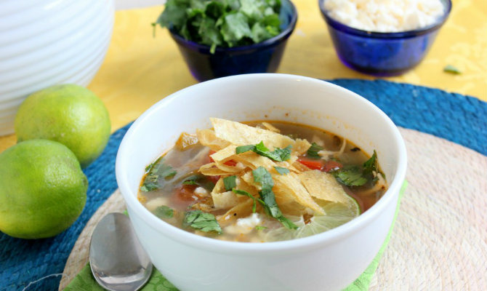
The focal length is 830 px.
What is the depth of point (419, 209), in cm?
48.9
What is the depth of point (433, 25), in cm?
62.4
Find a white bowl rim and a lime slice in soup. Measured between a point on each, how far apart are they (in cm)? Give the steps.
White bowl rim: pixel (257, 246), depth: about 35.3 cm
Lime slice in soup: pixel (318, 221), depth: about 39.3 cm
Difference in the image plane: about 3.0 cm
Depth difference = 39.3 - 35.3 = 4.0 cm
Total distance = sqrt(difference in the image plane^2 + depth difference^2) = sqrt(3.0^2 + 4.0^2) = 5.0 cm
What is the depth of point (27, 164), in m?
0.483
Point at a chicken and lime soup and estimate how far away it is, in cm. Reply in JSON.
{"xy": [260, 181], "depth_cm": 40.5}
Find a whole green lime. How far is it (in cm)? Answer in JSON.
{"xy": [66, 120], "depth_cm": 54.3}
